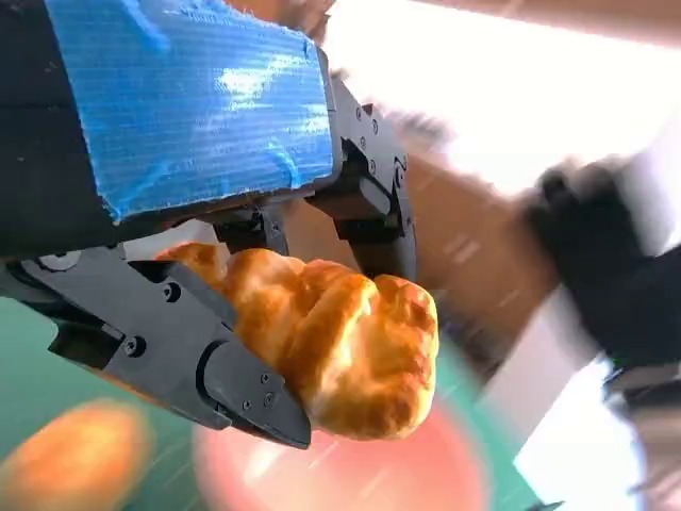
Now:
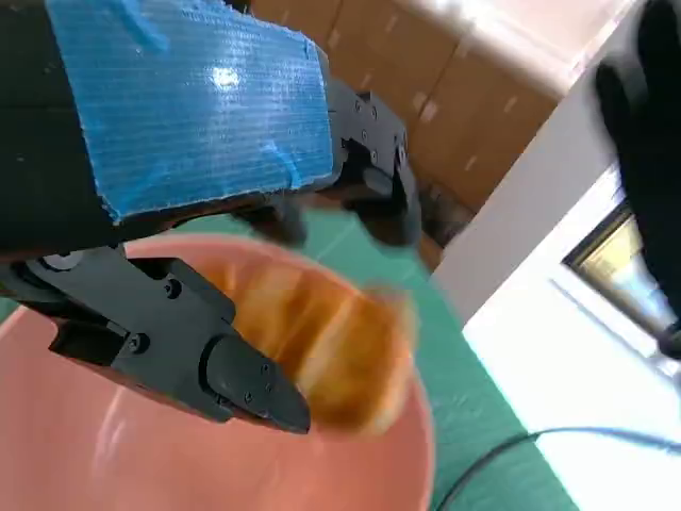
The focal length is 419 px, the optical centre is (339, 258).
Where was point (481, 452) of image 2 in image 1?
out of view
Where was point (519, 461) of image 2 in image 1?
out of view
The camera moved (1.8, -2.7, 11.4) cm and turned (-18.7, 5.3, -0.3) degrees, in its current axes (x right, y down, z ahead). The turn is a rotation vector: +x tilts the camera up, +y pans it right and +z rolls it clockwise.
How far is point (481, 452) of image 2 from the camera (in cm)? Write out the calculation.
Same point in image 1: out of view, so can't triangulate
Estimated depth ≈ 32.7 cm
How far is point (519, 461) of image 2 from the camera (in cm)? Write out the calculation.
Same point in image 1: out of view, so can't triangulate
Estimated depth ≈ 33.4 cm
